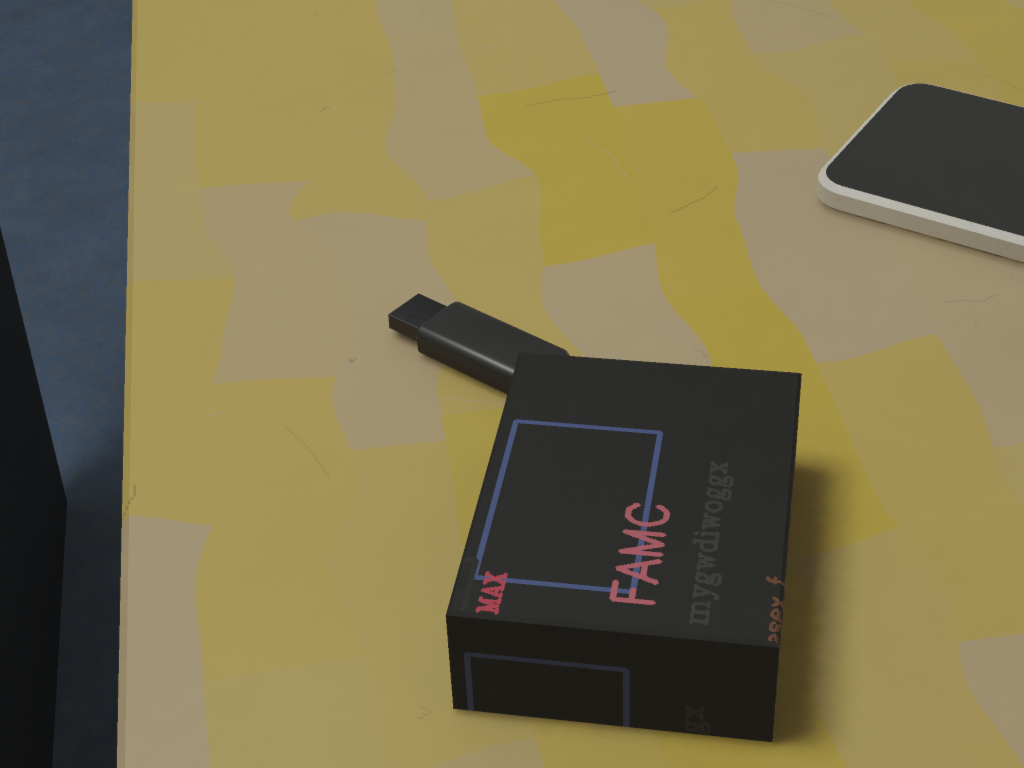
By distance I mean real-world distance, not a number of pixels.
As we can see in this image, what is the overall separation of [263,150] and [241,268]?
0.206 ft

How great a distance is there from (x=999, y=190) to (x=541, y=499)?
194 mm

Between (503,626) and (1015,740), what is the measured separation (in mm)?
104

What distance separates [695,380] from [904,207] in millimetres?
122

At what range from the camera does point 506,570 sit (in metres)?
0.372

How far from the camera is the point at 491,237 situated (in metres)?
0.519

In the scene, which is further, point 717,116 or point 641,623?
point 717,116

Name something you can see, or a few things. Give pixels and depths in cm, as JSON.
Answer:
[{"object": "box", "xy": [630, 548], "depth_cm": 37.6}]

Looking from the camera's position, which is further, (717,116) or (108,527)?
(108,527)

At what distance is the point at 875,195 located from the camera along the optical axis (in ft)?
1.685

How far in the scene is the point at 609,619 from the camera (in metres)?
0.360

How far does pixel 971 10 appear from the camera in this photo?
615 mm

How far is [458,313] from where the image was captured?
0.475 meters

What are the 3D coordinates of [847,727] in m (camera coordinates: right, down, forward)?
(0.067, 0.069, 0.373)

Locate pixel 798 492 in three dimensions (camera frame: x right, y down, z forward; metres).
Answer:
(0.066, 0.025, 0.430)

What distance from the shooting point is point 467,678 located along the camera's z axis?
37.4 cm

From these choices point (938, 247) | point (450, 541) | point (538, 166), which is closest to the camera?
point (450, 541)

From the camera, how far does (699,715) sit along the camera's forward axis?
14.52 inches
